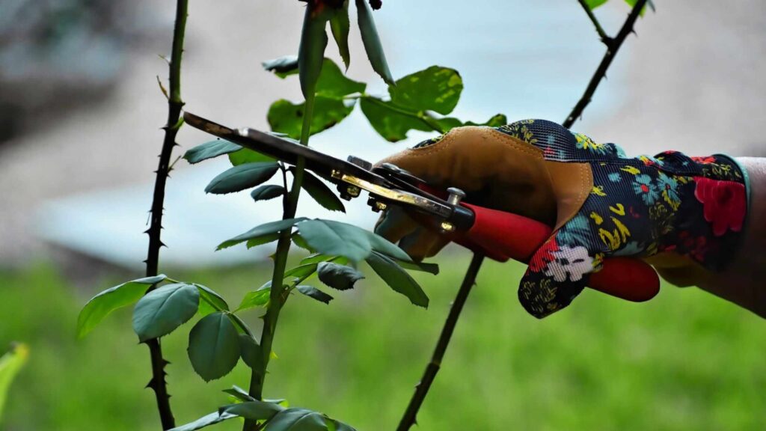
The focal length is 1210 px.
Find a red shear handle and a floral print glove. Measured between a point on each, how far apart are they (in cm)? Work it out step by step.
Red shear handle: pixel (534, 234), depth ≈ 51.5 cm
Floral print glove: pixel (578, 203), depth ≈ 50.8 cm
Difference in the image plane ≈ 2.2 cm
Depth difference = 51.5 - 50.8 = 0.7 cm
Total distance = √(difference in the image plane² + depth difference²) = √(2.2² + 0.7²) = 2.3 cm
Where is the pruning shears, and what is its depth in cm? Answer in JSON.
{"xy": [417, 200], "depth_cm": 48.9}
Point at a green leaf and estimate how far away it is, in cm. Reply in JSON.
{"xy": [113, 302], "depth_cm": 45.8}
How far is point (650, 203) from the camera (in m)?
0.52
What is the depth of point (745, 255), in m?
0.59
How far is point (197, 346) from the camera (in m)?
0.43
